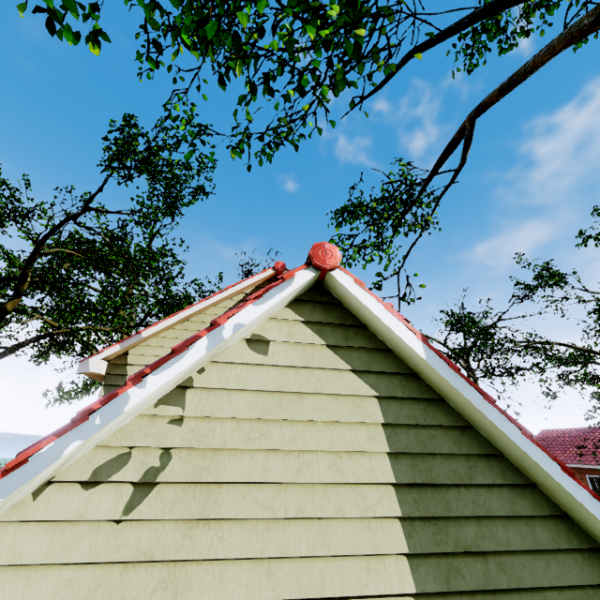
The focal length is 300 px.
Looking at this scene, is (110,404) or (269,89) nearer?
(110,404)

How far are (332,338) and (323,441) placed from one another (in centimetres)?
100

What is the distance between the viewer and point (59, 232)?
77.1 ft

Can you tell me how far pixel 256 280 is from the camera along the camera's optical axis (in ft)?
28.4

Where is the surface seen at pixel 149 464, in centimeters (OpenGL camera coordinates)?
(-123, -135, -246)

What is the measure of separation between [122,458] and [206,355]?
1.03 m

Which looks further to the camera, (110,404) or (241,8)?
(241,8)

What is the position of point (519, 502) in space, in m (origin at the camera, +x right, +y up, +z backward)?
(2.06, -1.90, -2.81)

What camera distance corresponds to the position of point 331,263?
318 cm

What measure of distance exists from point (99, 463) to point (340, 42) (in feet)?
25.3

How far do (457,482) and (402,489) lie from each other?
55 cm

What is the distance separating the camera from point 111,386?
712 cm

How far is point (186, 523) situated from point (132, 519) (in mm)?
400

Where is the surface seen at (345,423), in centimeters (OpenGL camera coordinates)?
(43, -118, -287)

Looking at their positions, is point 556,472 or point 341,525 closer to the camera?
point 341,525

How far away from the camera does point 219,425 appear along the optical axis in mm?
2676

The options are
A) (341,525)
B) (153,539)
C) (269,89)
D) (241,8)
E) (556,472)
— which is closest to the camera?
(153,539)

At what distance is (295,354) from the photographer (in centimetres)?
306

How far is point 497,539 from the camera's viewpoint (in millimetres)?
2650

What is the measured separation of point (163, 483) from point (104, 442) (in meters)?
0.60

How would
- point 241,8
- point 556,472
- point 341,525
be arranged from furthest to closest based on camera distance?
point 241,8, point 556,472, point 341,525

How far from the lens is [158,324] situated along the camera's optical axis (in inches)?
301

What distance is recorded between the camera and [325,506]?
8.33ft
